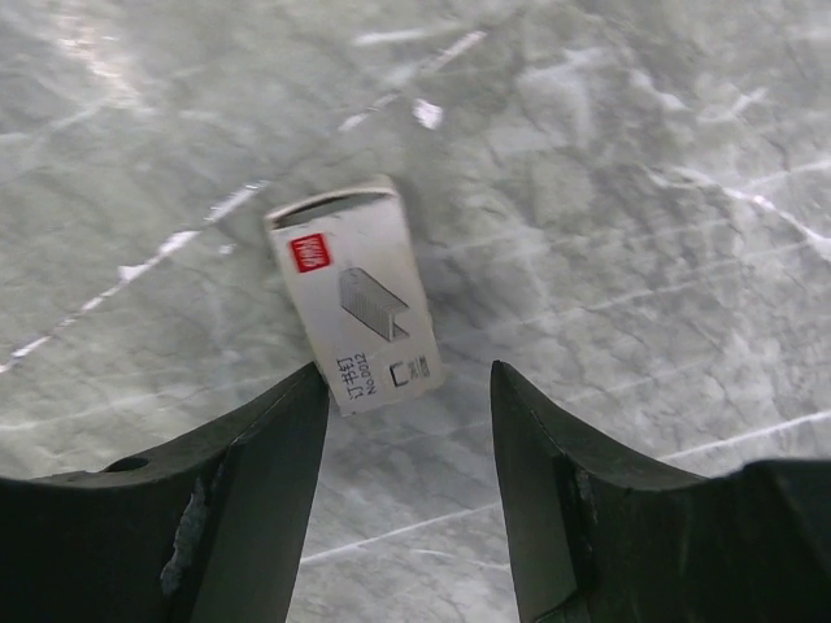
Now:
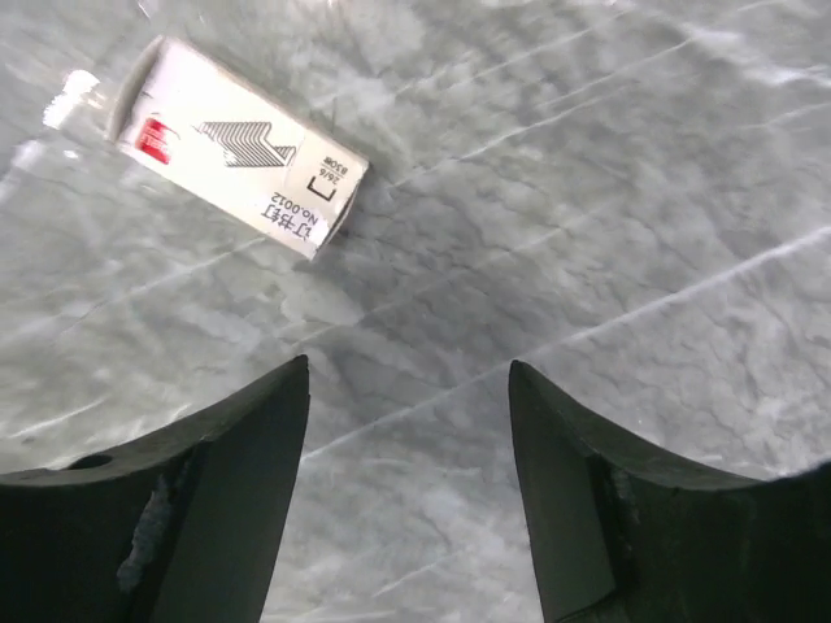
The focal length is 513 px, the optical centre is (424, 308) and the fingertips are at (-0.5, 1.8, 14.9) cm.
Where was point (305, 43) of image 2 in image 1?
[486, 187]
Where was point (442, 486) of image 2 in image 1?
[475, 576]
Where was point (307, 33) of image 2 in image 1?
[490, 179]
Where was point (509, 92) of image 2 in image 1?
[648, 260]
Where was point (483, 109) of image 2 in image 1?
[622, 270]
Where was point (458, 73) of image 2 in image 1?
[612, 236]
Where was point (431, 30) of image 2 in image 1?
[600, 197]
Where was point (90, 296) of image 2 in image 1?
[197, 381]
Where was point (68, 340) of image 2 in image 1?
[160, 418]
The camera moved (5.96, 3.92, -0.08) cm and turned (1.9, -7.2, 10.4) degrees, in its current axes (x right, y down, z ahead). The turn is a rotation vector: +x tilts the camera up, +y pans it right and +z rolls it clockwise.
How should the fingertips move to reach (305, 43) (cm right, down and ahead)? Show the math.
In image 1: (486, 187)
Lens distortion: small
Without the rotation = (486, 187) rotated by (-1.9, 7.2, -10.4) degrees = (530, 187)
Shift in x = 530 - 305 = 225 px
Pixels from centre = 530 - 424 = 106 px
Depth = (focal length · move right - pixels from centre · move ahead) / shift = (513 · 5.96 - 106 · (-0.08)) / 225 = (3057.48 - (-8.48)) / 225 = 3065.96 / 225 = 13.6 cm
Right of the camera = (x - centre x) · depth / focal length = (305 - 424) · 13.6 / 513 = -3.2 cm
Down from the camera = (y - centre y) · depth / focal length = (43 - 308) · 13.6 / 513 = -7.0 cm
From the fingertips = (right, down, depth) - fingertips = (-3.2, -7.0, 13.6) - (-0.5, 1.8, 14.9) = (-2.7, -8.8, -1.3) cm
Between the fingers? no
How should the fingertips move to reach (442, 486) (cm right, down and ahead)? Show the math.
In image 1: (475, 576)
Lens distortion: small
Without the rotation = (475, 576) rotated by (-1.9, 7.2, -10.4) degrees = (594, 585)
Shift in x = 594 - 442 = 152 px
Pixels from centre = 594 - 424 = 170 px
Depth = (focal length · move right - pixels from centre · move ahead) / shift = (513 · 5.96 - 170 · (-0.08)) / 152 = (3057.48 - (-13.6)) / 152 = 3071.08 / 152 = 20.2 cm
Right of the camera = (x - centre x) · depth / focal length = (442 - 424) · 20.2 / 513 = 0.7 cm
Down from the camera = (y - centre y) · depth / focal length = (486 - 308) · 20.2 / 513 = 7.0 cm
From the fingertips = (right, down, depth) - fingertips = (0.7, 7.0, 20.2) - (-0.5, 1.8, 14.9) = (1.2, 5.2, 5.3) cm
Between the fingers? no
